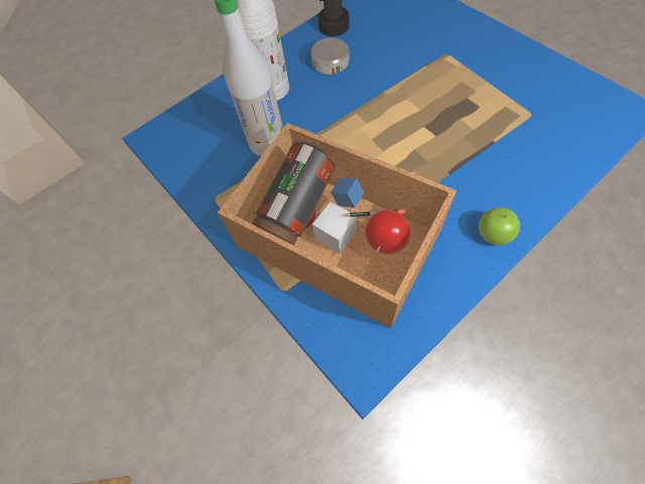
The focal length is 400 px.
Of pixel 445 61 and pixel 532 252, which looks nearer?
pixel 445 61

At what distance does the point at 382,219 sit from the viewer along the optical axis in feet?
1.974

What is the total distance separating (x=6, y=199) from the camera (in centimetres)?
196.9

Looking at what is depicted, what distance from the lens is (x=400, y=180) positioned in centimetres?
63.3

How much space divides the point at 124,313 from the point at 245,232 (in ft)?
4.221

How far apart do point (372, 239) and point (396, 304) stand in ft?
0.402

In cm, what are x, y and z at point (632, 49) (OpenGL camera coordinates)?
(162.4, 100.6, -210.0)

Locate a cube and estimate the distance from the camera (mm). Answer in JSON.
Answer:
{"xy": [348, 192], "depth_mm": 632}

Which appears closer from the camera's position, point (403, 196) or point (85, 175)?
point (403, 196)

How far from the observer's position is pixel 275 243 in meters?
0.583

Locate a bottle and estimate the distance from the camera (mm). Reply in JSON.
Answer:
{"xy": [248, 81], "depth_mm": 642}

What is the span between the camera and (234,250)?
28.23 inches

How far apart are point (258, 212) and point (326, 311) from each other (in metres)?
0.194

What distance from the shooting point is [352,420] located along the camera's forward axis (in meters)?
1.406

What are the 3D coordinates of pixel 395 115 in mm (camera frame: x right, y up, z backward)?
(151, 261, -827)

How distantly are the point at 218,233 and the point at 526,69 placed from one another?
28.91 inches

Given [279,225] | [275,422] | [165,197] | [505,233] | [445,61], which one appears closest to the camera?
[279,225]

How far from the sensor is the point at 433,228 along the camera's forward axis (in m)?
0.569

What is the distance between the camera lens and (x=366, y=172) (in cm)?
66.4

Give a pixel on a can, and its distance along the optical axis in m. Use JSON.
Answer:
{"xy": [330, 55], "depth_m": 0.875}
